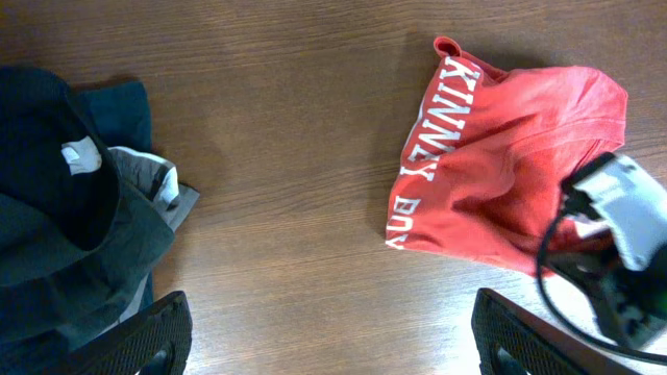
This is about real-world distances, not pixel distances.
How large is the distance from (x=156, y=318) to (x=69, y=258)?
21.8cm

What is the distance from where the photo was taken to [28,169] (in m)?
0.262

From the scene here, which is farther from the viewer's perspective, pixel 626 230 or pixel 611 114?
pixel 611 114

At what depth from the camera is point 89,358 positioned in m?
0.060

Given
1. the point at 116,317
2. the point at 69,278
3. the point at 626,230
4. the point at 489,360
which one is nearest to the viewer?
the point at 489,360

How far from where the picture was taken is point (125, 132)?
0.358 m

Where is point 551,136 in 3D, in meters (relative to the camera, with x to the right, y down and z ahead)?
(0.236, -0.056, 0.365)

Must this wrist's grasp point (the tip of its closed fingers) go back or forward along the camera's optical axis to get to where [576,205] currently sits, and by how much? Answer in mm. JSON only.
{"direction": "forward", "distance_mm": 168}

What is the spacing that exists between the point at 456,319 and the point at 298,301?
0.643ft

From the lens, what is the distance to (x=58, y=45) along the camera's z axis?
1.183 feet

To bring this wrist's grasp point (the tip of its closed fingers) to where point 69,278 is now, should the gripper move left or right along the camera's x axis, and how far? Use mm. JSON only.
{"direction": "left", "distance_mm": 211}

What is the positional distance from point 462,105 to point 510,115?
0.176 feet

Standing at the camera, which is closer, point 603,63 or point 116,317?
point 116,317

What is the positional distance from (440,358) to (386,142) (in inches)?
10.96

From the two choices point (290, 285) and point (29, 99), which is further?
point (290, 285)

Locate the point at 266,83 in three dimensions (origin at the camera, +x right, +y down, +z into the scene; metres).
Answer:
(-0.075, -0.115, 0.374)

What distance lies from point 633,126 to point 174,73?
0.530 m

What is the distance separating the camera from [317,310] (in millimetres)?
407

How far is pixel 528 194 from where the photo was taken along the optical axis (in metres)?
0.367

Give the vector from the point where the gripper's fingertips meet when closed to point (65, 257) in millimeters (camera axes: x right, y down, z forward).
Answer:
(-189, 16, 141)

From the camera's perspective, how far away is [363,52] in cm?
37.4

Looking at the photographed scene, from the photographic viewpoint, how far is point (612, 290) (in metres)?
0.247

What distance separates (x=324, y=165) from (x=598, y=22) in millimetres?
350

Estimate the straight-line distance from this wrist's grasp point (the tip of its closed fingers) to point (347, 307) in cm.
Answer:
33.2

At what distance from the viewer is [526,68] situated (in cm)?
38.2

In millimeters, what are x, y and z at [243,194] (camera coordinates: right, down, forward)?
(-104, 7, 387)

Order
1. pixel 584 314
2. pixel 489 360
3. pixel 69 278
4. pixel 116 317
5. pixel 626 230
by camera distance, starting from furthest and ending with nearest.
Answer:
pixel 584 314 → pixel 116 317 → pixel 69 278 → pixel 626 230 → pixel 489 360
